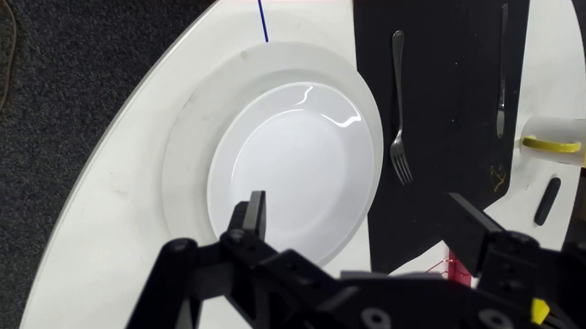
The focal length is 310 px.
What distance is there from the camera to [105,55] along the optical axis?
81.1 centimetres

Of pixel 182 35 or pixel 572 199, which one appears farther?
pixel 572 199

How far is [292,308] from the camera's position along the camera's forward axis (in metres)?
0.083

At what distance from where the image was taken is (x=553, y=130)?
0.550 metres

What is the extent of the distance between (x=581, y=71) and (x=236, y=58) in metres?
0.797

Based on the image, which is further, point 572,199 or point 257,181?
point 572,199

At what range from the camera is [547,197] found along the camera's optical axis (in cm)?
72.6

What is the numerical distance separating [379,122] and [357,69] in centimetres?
6.3

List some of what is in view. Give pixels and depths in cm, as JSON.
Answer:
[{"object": "larger white plate", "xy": [185, 141], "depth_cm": 24.1}, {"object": "black mat", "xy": [443, 82], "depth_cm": 42.1}, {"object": "fork", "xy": [398, 91], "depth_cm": 37.3}, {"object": "knife", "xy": [502, 86], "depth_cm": 50.4}, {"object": "smaller white plate", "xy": [297, 160], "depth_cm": 31.3}]

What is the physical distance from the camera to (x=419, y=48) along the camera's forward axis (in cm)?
38.1

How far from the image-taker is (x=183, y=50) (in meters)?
0.244

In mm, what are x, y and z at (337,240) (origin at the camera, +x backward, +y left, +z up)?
(-352, -55, -86)

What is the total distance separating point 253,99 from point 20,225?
86.6 cm

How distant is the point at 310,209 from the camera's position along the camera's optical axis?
338 mm

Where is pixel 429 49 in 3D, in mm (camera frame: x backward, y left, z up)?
(-391, -177, 144)

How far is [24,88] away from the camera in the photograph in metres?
0.742

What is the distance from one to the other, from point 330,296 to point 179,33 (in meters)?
0.968

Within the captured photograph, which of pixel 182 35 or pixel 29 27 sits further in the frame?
pixel 29 27
